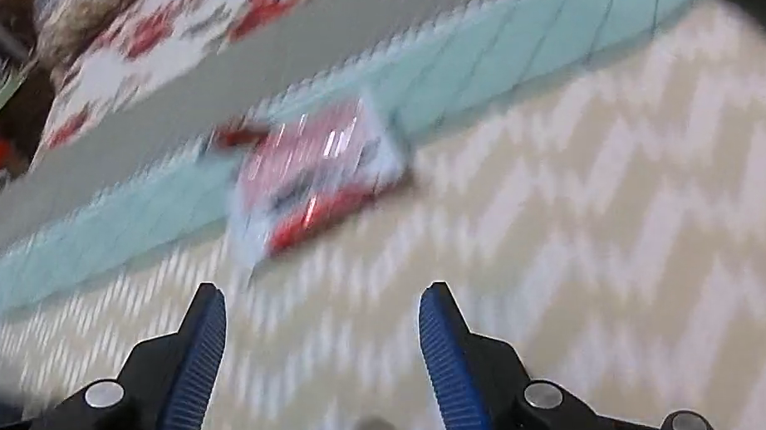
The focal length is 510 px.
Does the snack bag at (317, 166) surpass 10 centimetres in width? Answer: No.
